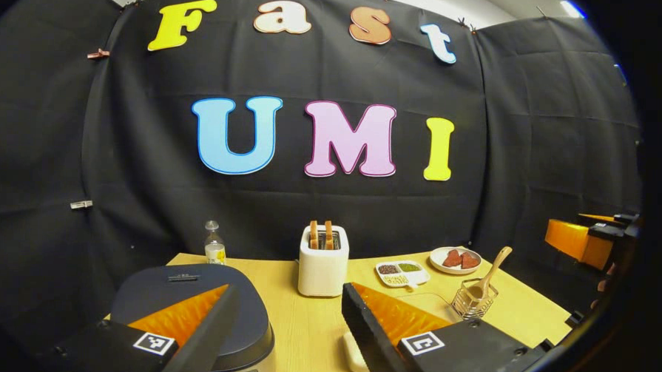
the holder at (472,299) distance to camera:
401 millimeters
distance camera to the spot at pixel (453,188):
945 millimeters
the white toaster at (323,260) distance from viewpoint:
545 millimeters
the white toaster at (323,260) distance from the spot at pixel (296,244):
322 millimeters
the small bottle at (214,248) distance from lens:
634 millimeters
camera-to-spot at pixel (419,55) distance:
854 millimeters
